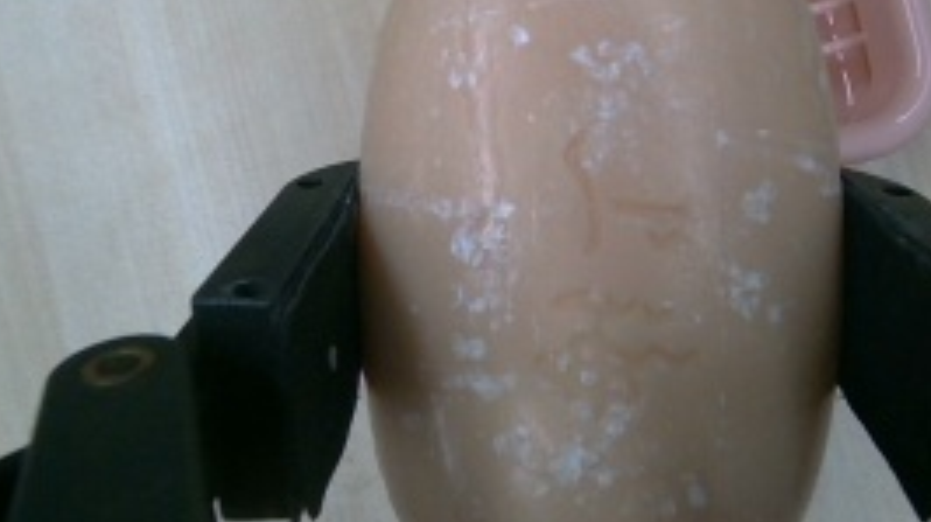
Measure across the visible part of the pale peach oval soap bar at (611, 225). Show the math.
True span ≈ 4.8 cm
Endpoints: (365, 225), (838, 225)
Span in pixels = 838 − 365 = 473 px
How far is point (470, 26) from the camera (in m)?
0.073
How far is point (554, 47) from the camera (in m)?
0.071
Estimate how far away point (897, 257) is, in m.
0.074
